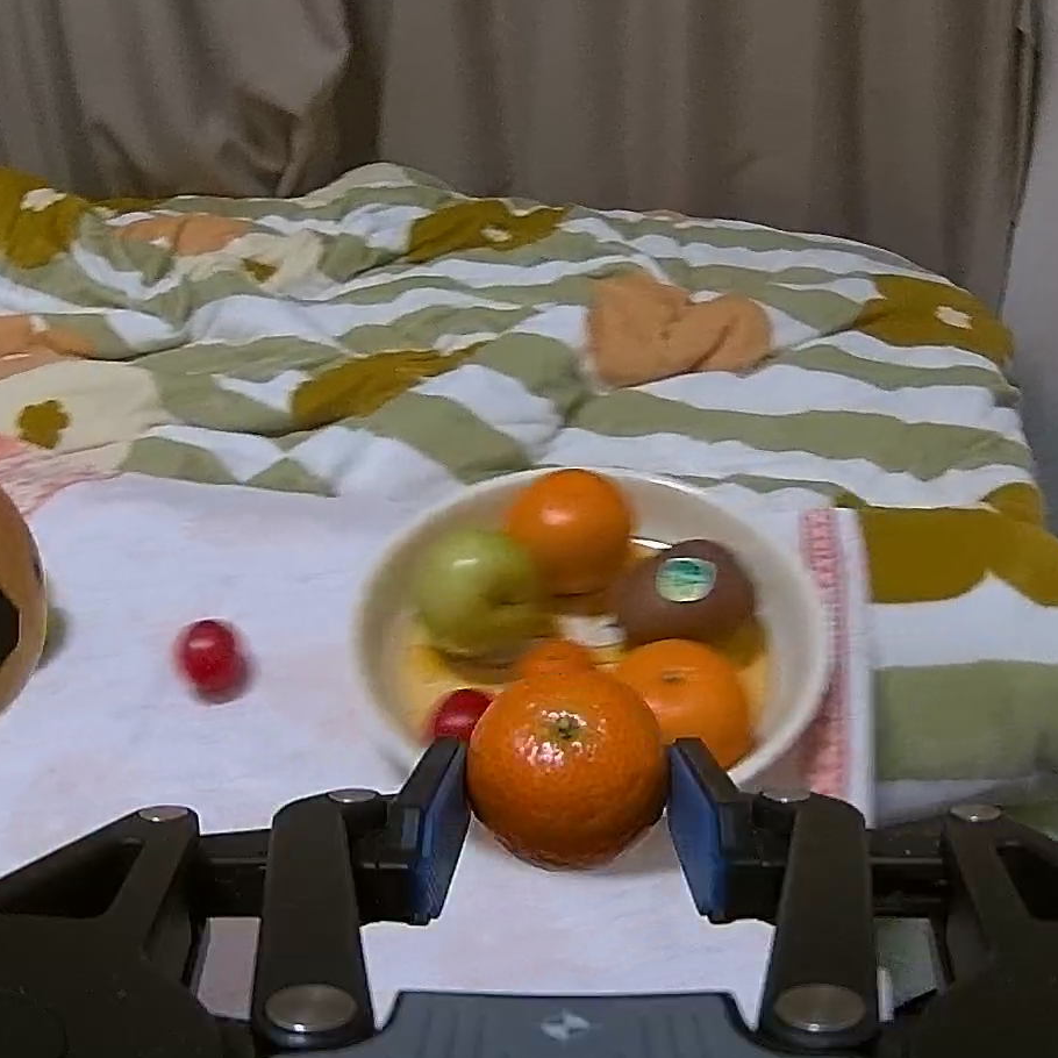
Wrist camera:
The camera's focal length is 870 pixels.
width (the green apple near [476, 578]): 54 millimeters.
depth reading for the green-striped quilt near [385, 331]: 999 millimeters.
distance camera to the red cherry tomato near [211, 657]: 358 millimeters.
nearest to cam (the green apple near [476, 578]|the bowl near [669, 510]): The green apple.
